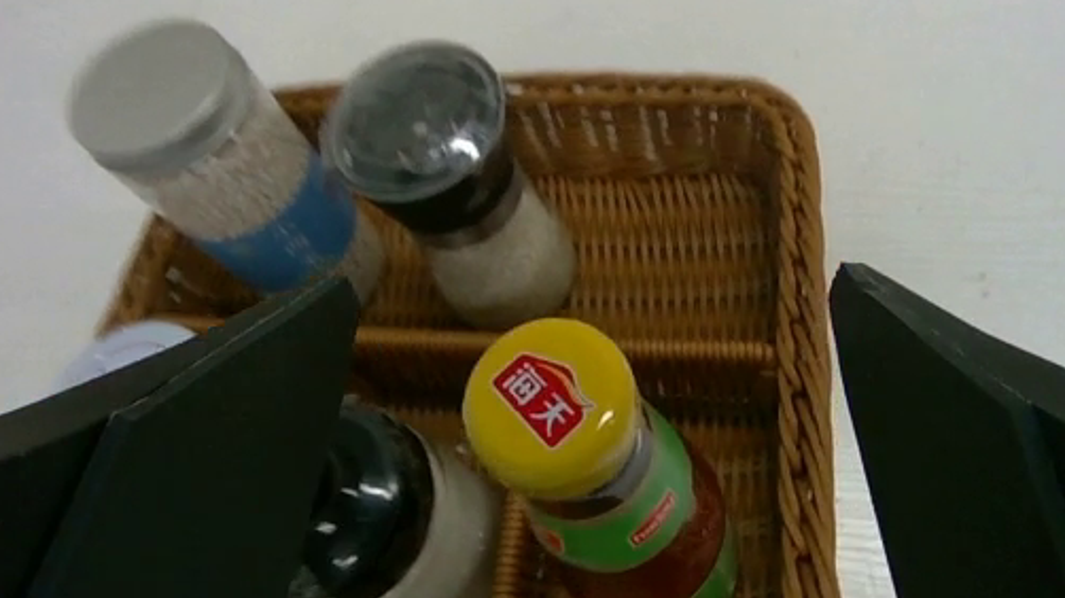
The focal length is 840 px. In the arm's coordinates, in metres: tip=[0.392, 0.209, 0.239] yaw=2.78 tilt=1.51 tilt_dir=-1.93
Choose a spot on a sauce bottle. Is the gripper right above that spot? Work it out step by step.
Sauce bottle: at (626, 514)
Going straight down, the gripper lands at: (604, 321)
Offset right in the picture ≈ -0.002 m
Offset up in the picture ≈ -0.025 m
Picture right, in the arm's axes = (cos(yaw), sin(yaw)) = (cos(2.78), sin(2.78)) = (-0.935, 0.354)
Picture up, in the arm's axes = (-sin(yaw), cos(yaw)) = (-0.354, -0.935)
Move = offset right * picture right + offset up * picture up = -0.002 * (-0.935, 0.354) + (-0.025) * (-0.354, -0.935) = (0.011, 0.023) m
Goal = tip + move = (0.392, 0.209) + (0.011, 0.023) = (0.403, 0.232) m
Distance to move = sqrt(0.011^2 + 0.023^2) = 0.025 m
Lined up (within 0.02 m)? 0.025 >= 0.02, so no
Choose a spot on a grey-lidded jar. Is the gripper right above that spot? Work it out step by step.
Grey-lidded jar: at (414, 130)
Going straight down, the gripper lands at: (604, 321)
Offset right in the picture ≈ -0.073 m
Offset up in the picture ≈ 0.104 m
Picture right, in the arm's axes = (cos(yaw), sin(yaw)) = (cos(2.78), sin(2.78)) = (-0.935, 0.354)
Picture up, in the arm's axes = (-sin(yaw), cos(yaw)) = (-0.354, -0.935)
Move = offset right * picture right + offset up * picture up = -0.073 * (-0.935, 0.354) + 0.104 * (-0.354, -0.935) = (0.031, -0.123) m
Goal = tip + move = (0.392, 0.209) + (0.031, -0.123) = (0.423, 0.086) m
Distance to move = sqrt(0.031^2 + (-0.123)^2) = 0.127 m
Lined up (within 0.02 m)? 0.127 >= 0.02, so no
